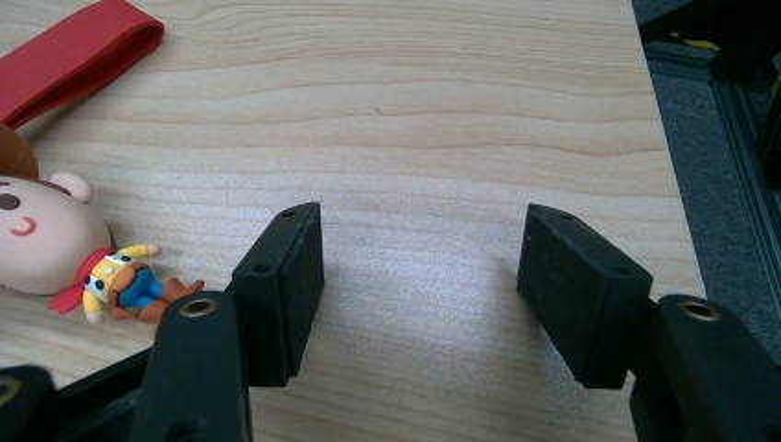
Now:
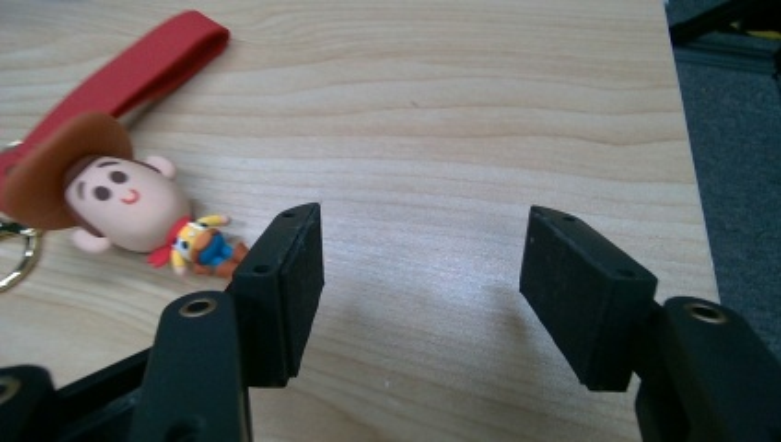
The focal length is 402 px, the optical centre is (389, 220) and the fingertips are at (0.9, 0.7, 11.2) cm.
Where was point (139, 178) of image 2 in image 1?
[39, 202]
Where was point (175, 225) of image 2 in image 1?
[88, 260]
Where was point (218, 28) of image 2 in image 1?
[150, 21]
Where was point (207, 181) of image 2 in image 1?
[134, 201]
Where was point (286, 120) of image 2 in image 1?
[230, 128]
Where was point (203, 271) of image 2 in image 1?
[125, 315]
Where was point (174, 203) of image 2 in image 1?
[87, 231]
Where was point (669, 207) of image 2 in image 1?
[655, 223]
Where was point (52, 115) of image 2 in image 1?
out of view
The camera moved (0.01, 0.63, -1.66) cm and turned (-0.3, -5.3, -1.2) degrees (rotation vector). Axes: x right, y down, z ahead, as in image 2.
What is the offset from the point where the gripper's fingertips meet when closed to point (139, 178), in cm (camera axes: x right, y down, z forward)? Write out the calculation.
In image 1: (39, 202)
Lens distortion: small
With the camera's turn undone = (39, 202) rotated by (0.3, 5.3, 1.2) degrees = (100, 195)
Disparity in x = 100 - 139 = -39 px
Pixels from centre = 100 - 389 = -289 px
Depth = (focal length * move right - pixels from centre * move ahead) / disparity = (402 * 0.01 - (-289) * (-1.66)) / (-39) = (4.02 - 479.74) / (-39) = -475.72 / (-39) = 12.2 cm
Right of the camera = (x - centre x) * depth / focal length = (139 - 389) * 12.2 / 402 = -7.6 cm
Down from the camera = (y - centre y) * depth / focal length = (178 - 220) * 12.2 / 402 = -1.3 cm
Offset = (right, down, depth) - fingertips = (-7.6, -1.3, 12.2) - (0.9, 0.7, 11.2) = (-8.5, -2.0, 1.0) cm
Between the fingers? no
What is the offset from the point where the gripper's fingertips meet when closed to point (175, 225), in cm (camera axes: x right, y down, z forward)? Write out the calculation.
In image 1: (88, 260)
Lens distortion: small
With the camera's turn undone = (88, 260) rotated by (0.3, 5.3, 1.2) degrees = (142, 250)
Disparity in x = 142 - 175 = -33 px
Pixels from centre = 142 - 389 = -247 px
Depth = (focal length * move right - pixels from centre * move ahead) / disparity = (402 * 0.01 - (-247) * (-1.66)) / (-33) = (4.02 - 410.02) / (-33) = -406 / (-33) = 12.3 cm
Right of the camera = (x - centre x) * depth / focal length = (175 - 389) * 12.3 / 402 = -6.5 cm
Down from the camera = (y - centre y) * depth / focal length = (225 - 220) * 12.3 / 402 = 0.2 cm
Offset = (right, down, depth) - fingertips = (-6.5, 0.2, 12.3) - (0.9, 0.7, 11.2) = (-7.4, -0.5, 1.1) cm
Between the fingers? no
